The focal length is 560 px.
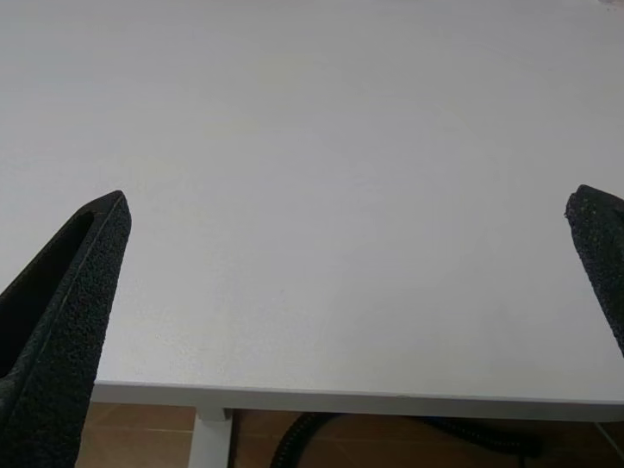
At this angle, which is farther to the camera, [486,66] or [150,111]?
[486,66]

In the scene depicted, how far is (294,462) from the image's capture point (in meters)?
0.865

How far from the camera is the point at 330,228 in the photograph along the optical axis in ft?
0.916

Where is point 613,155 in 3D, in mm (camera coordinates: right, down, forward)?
(173, -45, 318)

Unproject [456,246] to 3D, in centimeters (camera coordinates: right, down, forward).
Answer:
(7.1, 0.6, 27.3)

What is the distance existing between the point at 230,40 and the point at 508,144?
20.2cm

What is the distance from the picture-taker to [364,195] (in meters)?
0.294

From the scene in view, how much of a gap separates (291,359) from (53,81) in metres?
0.251

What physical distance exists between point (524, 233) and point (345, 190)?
9.3cm

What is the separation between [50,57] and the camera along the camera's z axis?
0.373m

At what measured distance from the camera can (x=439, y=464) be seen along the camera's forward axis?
0.864m

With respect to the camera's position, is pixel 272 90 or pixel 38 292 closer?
pixel 38 292

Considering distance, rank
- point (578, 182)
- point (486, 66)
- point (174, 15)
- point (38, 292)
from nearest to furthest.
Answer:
point (38, 292), point (578, 182), point (486, 66), point (174, 15)

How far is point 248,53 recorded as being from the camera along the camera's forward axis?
0.379 metres

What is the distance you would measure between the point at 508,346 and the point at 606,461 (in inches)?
30.29

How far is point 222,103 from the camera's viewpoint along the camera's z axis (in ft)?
1.123

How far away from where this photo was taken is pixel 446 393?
0.225 m

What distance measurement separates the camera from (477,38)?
15.62 inches

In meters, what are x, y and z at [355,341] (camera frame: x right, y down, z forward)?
(0.019, 0.046, 0.239)

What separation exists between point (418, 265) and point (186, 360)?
0.375 feet

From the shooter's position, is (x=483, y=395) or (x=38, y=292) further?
(x=483, y=395)

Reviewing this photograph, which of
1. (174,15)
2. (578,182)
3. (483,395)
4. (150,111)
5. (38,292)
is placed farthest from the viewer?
(174,15)

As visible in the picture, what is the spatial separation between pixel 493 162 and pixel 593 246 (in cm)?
21.3
